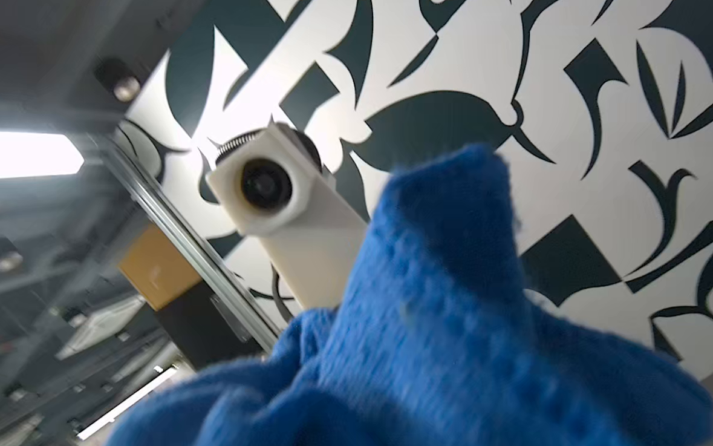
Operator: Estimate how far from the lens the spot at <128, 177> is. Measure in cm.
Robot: 76.7cm
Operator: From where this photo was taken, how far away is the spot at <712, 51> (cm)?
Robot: 53.1cm
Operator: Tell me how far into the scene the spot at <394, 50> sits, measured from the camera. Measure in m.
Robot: 0.635m
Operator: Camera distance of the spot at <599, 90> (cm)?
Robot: 58.1cm
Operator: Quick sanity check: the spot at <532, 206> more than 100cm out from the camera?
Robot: no
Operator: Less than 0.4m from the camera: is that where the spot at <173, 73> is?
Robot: no
